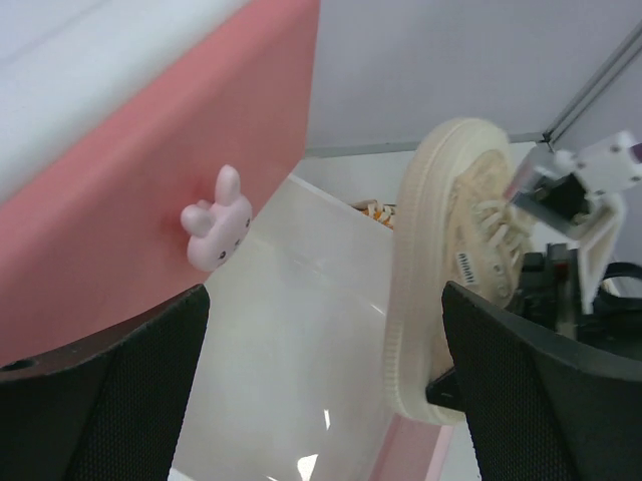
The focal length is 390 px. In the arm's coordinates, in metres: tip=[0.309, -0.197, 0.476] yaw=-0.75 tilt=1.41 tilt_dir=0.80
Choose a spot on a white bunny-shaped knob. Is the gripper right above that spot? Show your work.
White bunny-shaped knob: at (217, 225)
Where the gripper would land: (280, 414)
Offset right in the image ≈ -0.054 m
Offset up in the image ≈ 0.066 m
Image right, in the arm's axes = (cos(yaw), sin(yaw)) = (cos(-0.75), sin(-0.75)) = (0.732, -0.682)
Image up, in the arm's axes = (-sin(yaw), cos(yaw)) = (0.682, 0.732)
Move = offset right × image right + offset up × image up = -0.054 × (0.732, -0.682) + 0.066 × (0.682, 0.732) = (0.005, 0.085) m
Target = tip + move = (0.309, -0.197) + (0.005, 0.085) = (0.314, -0.112) m
Length of the move = √(0.005² + 0.085²) = 0.085 m
Lined up (within 0.02 m)? 0.085 ≥ 0.02, so no
